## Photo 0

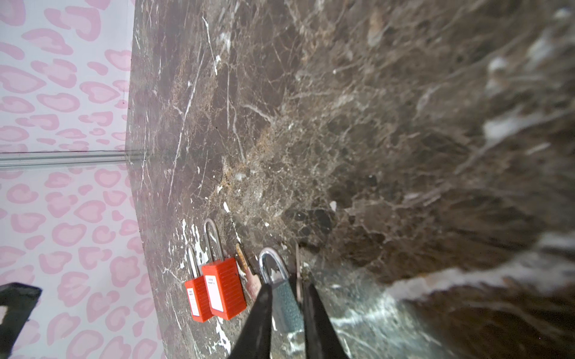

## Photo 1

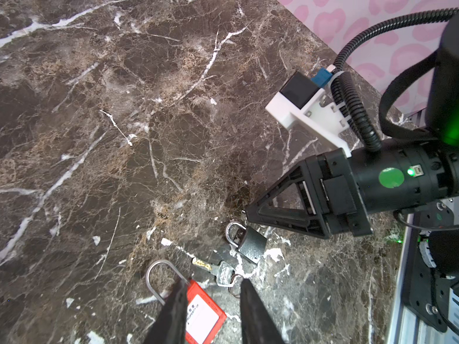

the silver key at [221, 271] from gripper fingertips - 5 inches.
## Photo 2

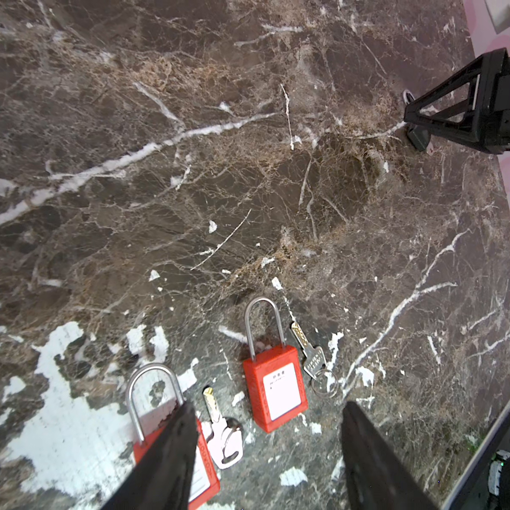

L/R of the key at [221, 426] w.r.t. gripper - Left.
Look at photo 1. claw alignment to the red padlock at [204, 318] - 0 inches to the left, then 4 inches down.
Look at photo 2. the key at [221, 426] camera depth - 8 inches.
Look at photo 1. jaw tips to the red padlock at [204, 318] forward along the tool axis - 2 inches.
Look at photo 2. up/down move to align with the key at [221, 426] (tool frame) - 4 inches down.
